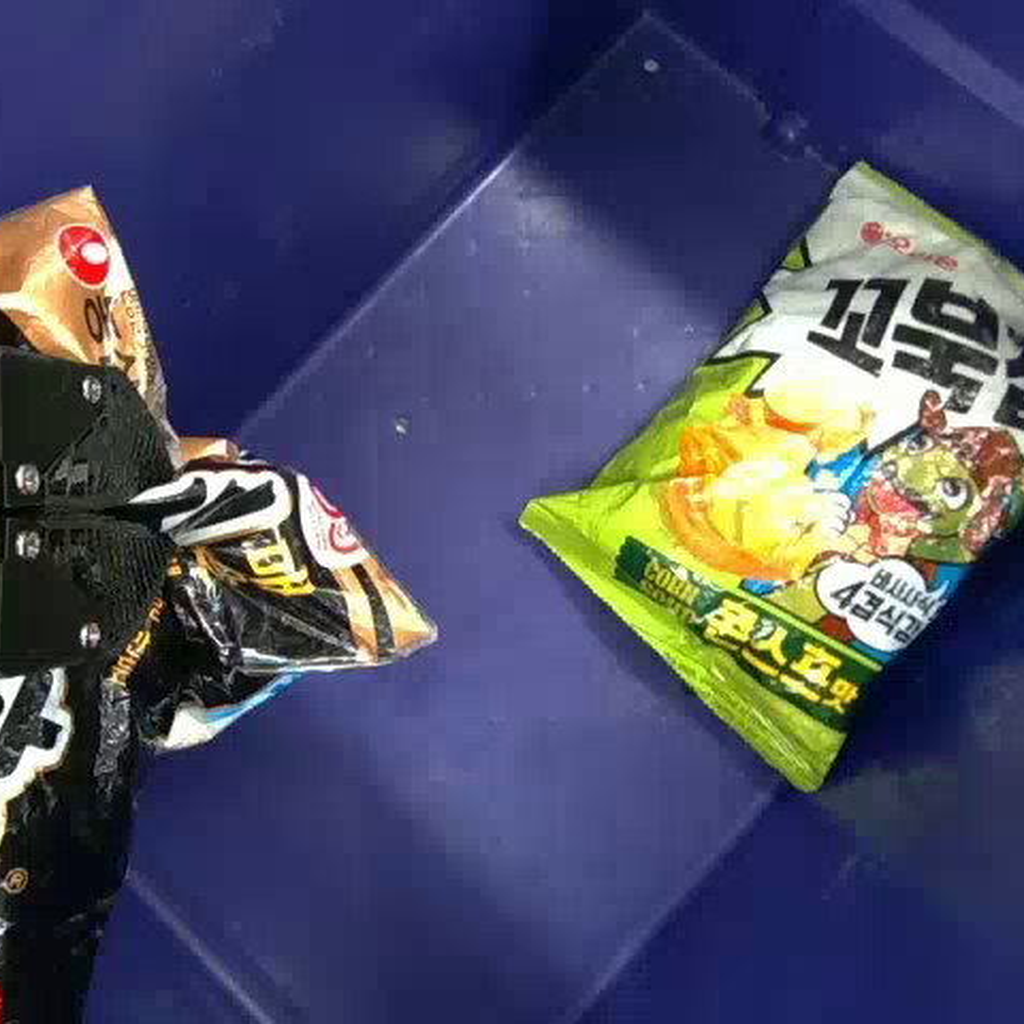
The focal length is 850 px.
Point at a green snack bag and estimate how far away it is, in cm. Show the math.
Position in the image: (903, 389)
Edge pixels: (664, 656), (1017, 270)
Size in pixels = sqrt((1017 - 664)^2 + (656 - 270)^2) = 523 px
Physical size ≈ 16.7 cm
Depth = focal length * physical size / size in pixels = 850 * 16.7 / 523 = 27.1 cm
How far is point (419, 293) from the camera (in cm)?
30.9
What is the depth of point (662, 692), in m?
0.292
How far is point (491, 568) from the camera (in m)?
0.298
